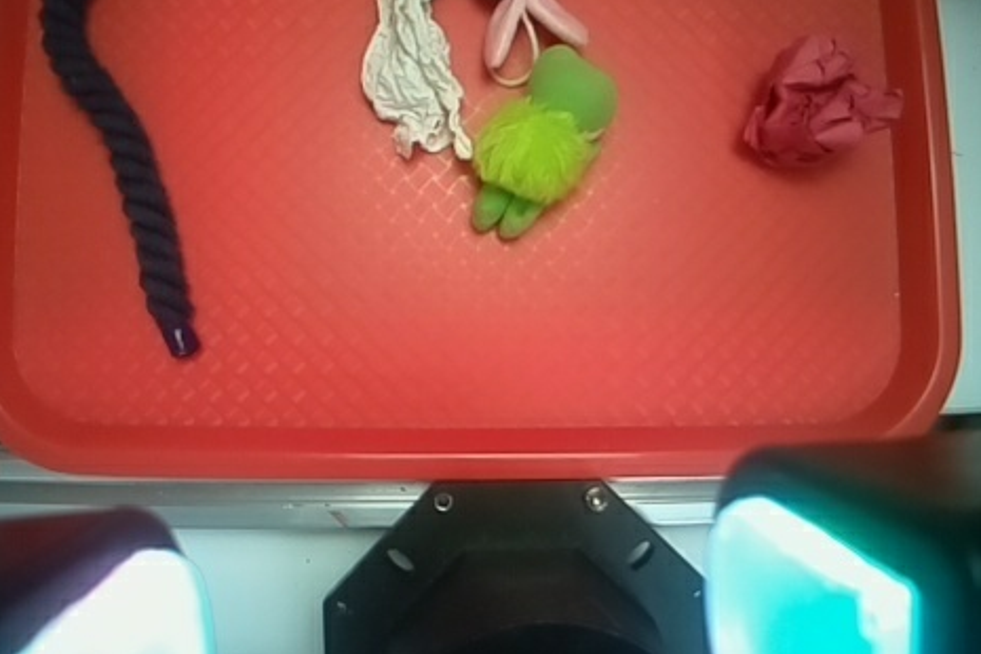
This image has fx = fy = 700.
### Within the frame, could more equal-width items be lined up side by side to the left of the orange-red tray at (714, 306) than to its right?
yes

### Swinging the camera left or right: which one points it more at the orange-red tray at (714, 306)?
right

